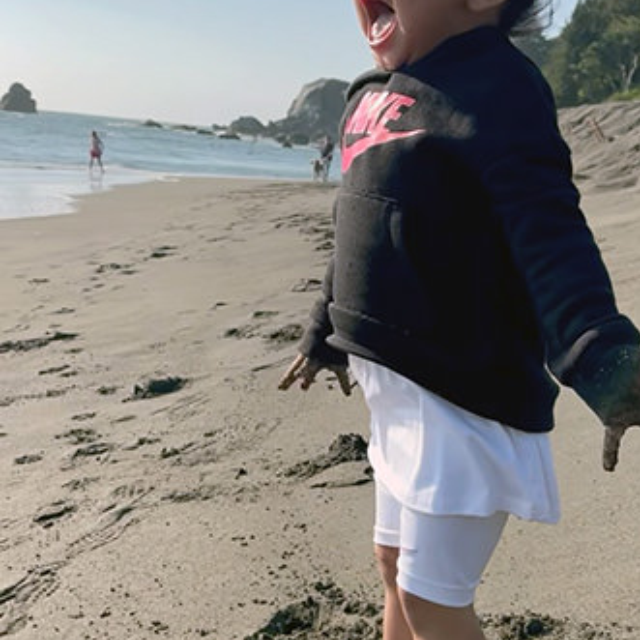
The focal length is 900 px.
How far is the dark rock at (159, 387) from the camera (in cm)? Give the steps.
Endpoints: (132, 391), (186, 382)
Actual size ≈ 26.2 cm
Size in pixels = √((186 - 132)² + (391 - 382)²) = 55 px
Depth = focal length × actual size / size in pixels = 900 × 26.2 / 55 = 428.7 cm
